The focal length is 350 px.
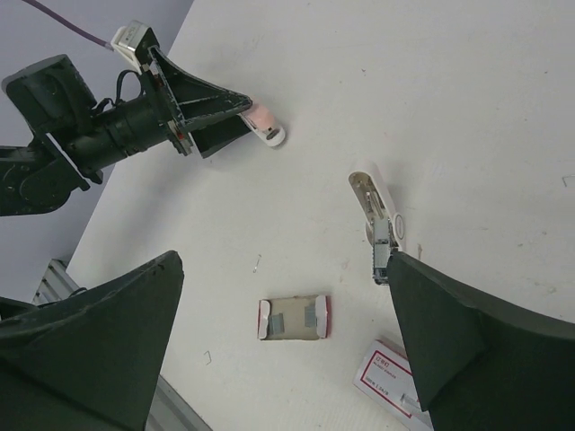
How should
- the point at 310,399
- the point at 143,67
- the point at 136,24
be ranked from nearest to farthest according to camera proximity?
1. the point at 310,399
2. the point at 143,67
3. the point at 136,24

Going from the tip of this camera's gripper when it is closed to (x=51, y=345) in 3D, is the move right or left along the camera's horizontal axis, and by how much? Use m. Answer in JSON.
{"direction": "left", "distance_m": 0.044}

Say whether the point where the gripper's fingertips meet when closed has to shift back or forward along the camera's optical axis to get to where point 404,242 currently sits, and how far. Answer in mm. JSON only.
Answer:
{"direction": "forward", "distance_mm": 146}

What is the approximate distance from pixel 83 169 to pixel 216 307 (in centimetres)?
21.2

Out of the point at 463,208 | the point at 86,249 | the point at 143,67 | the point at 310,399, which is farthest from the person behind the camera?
the point at 86,249

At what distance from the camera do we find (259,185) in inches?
16.66

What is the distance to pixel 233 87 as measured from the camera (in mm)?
526

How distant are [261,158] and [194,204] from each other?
0.12 metres

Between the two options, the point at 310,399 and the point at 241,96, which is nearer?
the point at 310,399

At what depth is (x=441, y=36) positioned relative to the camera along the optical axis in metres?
0.34

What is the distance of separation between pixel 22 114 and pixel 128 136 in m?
0.09

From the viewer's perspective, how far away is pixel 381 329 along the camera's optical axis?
283 mm

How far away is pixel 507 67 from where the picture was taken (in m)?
0.29

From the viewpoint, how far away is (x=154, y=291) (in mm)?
116

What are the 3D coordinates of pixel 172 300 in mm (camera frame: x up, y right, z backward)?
(-32, -45, -135)

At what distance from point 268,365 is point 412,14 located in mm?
392

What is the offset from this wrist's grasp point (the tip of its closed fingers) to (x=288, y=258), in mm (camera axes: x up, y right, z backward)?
(-24, 1, -212)

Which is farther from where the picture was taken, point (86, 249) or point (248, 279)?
point (86, 249)

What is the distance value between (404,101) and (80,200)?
0.68 m

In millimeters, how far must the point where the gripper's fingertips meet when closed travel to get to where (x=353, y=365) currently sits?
181

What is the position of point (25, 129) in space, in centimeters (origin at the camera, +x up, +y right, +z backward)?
(16.2, -48.2, -63.3)

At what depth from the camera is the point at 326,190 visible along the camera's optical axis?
0.36 metres

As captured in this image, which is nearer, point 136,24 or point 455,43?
point 455,43

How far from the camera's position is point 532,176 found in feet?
0.84

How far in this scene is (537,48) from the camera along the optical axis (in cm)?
28.3

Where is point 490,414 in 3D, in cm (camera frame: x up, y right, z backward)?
(-4.4, 4.5, -7.7)

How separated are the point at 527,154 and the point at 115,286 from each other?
0.29 meters
